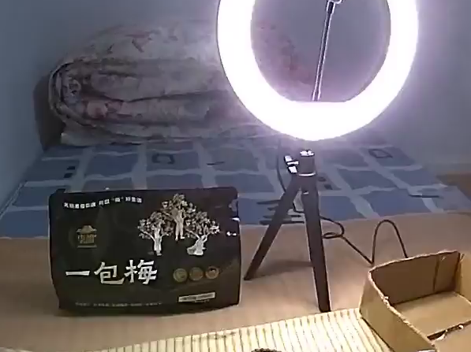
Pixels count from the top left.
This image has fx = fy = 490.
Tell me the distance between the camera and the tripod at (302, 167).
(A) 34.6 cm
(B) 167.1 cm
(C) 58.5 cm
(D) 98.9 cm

C

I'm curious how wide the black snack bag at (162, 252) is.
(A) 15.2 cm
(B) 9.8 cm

A

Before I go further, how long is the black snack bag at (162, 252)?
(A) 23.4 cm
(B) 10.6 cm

A

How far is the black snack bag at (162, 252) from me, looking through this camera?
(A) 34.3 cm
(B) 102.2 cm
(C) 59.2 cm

C

